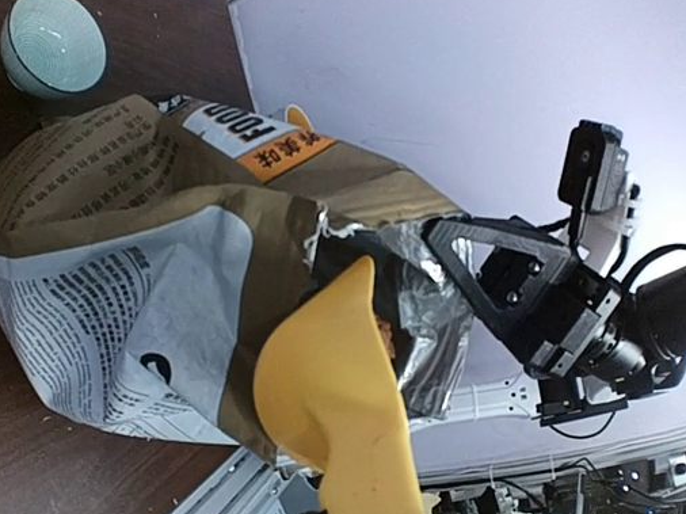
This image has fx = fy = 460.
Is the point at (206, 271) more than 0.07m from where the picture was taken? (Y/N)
Y
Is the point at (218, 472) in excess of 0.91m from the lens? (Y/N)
N
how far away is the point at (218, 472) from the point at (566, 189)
0.436m
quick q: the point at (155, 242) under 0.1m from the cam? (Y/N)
N
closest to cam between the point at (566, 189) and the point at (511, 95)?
The point at (566, 189)
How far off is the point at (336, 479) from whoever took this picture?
0.096m
